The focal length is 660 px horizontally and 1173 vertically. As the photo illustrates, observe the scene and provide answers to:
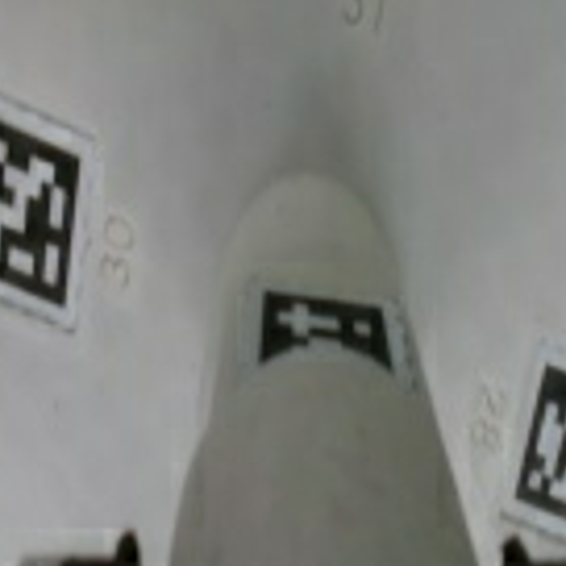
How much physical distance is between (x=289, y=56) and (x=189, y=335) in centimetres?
4.2

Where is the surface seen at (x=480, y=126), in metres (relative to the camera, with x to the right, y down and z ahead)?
(0.042, -0.019, 0.139)

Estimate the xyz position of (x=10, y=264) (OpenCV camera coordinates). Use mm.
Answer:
(-60, -2, 144)

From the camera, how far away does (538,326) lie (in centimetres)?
14.8

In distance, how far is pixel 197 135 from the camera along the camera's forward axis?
0.456ft

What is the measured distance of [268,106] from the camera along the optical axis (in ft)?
0.45

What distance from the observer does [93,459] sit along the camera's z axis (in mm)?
153

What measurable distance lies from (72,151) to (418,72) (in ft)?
0.24

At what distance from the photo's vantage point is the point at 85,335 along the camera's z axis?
0.15 metres

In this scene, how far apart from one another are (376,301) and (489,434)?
0.06 metres

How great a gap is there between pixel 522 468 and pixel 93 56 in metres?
0.11

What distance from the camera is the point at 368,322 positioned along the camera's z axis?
9.8 centimetres

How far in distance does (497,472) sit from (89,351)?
9.5cm

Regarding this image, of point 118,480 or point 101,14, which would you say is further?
point 118,480

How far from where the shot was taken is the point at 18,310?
0.15 metres

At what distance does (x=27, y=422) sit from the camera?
0.496ft

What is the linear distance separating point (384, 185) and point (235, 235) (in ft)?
0.11

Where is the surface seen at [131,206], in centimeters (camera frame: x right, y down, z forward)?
(-3.3, -0.9, 14.2)

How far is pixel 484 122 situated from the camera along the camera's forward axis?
0.456 feet
